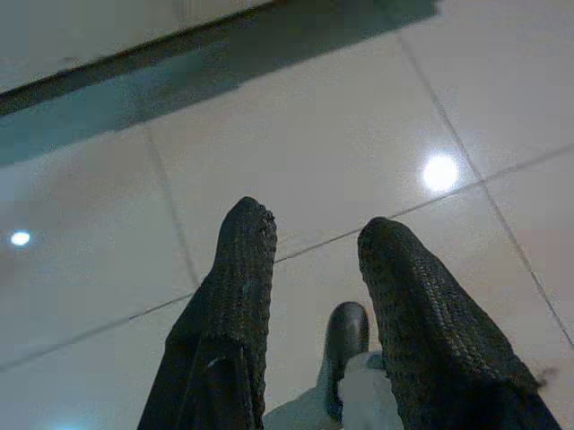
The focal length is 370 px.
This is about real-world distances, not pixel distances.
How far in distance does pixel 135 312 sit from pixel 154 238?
0.129 m

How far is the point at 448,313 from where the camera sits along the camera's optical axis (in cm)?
6.4

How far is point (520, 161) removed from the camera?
0.693 m

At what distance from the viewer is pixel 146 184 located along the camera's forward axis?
68.0 centimetres

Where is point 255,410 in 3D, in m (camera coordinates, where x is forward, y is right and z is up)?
(0.061, -0.006, -0.033)

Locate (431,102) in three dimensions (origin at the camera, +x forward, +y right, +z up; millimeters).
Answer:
(724, 282, 222)

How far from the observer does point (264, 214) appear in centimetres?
9.5

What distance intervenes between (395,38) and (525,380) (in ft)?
2.737

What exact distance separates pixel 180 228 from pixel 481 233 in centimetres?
53.6

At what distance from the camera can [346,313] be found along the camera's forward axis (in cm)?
58.3

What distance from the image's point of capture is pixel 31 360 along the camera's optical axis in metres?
0.608

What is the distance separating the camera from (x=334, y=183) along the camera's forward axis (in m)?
0.682

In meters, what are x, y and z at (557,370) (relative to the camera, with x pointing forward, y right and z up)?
(0.582, 0.427, -0.250)

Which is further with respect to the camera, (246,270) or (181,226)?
(181,226)

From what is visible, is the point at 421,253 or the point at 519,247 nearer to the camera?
the point at 421,253

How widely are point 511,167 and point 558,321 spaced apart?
0.280 meters

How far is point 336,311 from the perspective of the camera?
1.952ft

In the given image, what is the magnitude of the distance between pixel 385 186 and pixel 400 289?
0.630 meters

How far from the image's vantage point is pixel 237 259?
73 millimetres

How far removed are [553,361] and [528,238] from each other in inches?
7.98

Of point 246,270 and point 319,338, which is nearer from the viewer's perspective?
point 246,270
